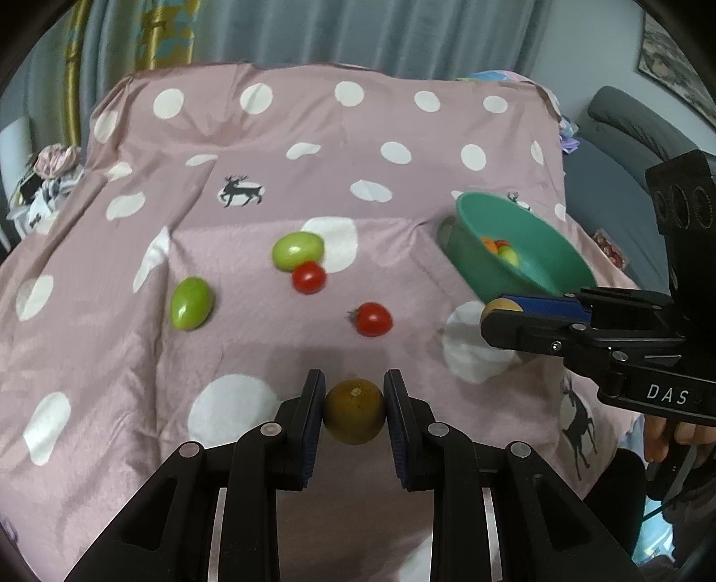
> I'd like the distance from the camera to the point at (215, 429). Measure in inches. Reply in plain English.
In camera coordinates, the point at (215, 429) has a depth of 5.9 in.
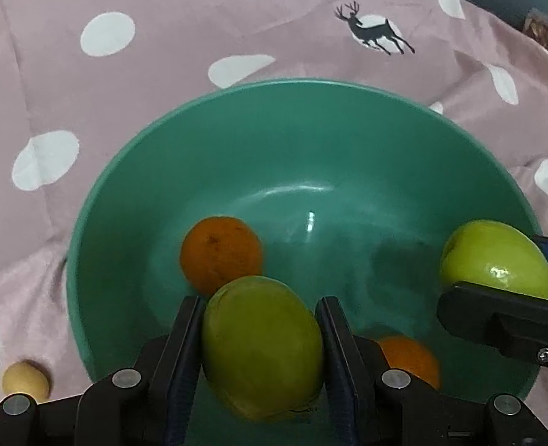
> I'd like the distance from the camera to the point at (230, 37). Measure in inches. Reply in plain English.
In camera coordinates, the point at (230, 37) has a depth of 15.6 in.
